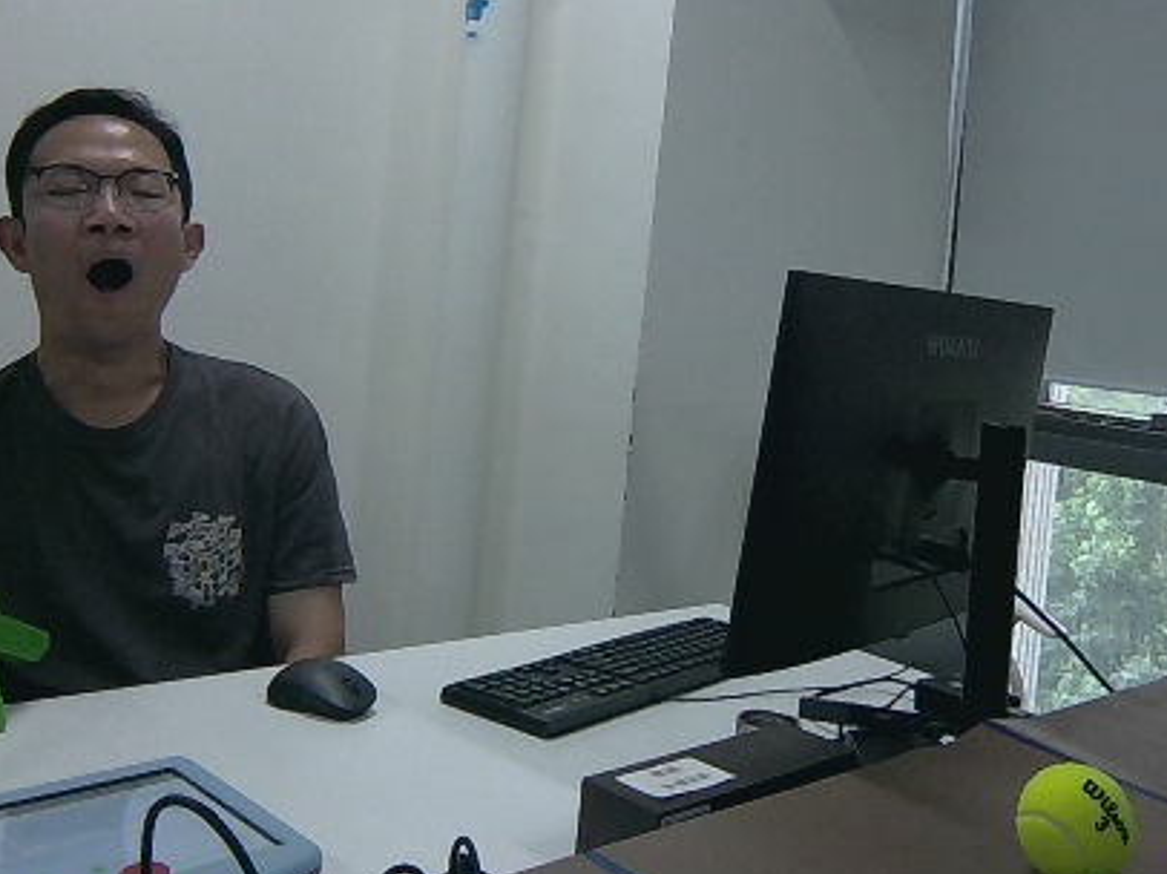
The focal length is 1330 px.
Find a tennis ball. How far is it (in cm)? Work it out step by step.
Pixel: (1076, 820)
Opposite edges: (1024, 851), (1126, 799)
Size in pixels = sqrt((1126 - 1024)^2 + (851 - 799)^2) = 114 px
True size: about 6.8 cm
Distance = focal length * true size / size in pixels = 1330 * 6.8 / 114 = 79.3 cm
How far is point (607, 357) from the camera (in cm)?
243.0
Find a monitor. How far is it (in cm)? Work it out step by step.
Pixel: (883, 518)
Opposite edges: (869, 646), (924, 288)
Size in pixels = sqrt((924 - 869)^2 + (646 - 288)^2) = 362 px
True size: about 31.8 cm
Distance = focal length * true size / size in pixels = 1330 * 31.8 / 362 = 116.8 cm
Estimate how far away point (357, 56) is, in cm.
249.2
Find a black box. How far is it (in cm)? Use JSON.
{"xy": [642, 797], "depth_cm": 93.4}
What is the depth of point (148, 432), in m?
1.380
